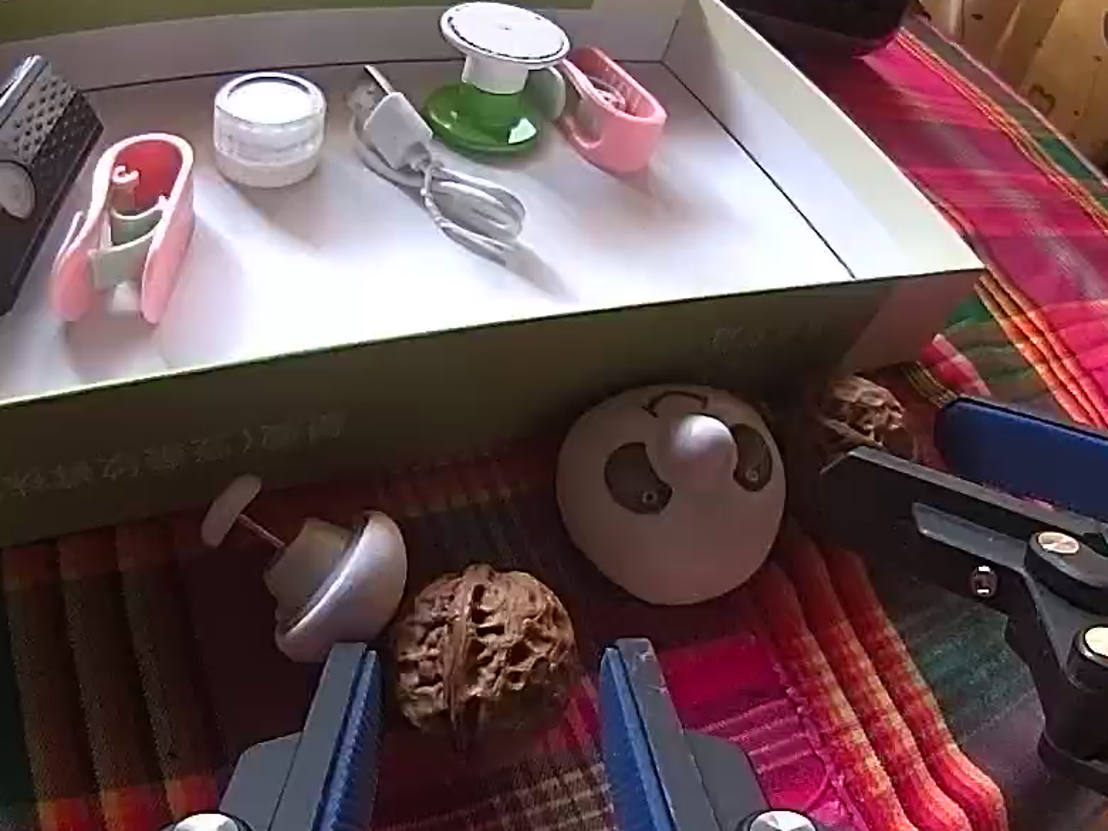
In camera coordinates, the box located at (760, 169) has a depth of 10 in.
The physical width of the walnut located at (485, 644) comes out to 1 in.
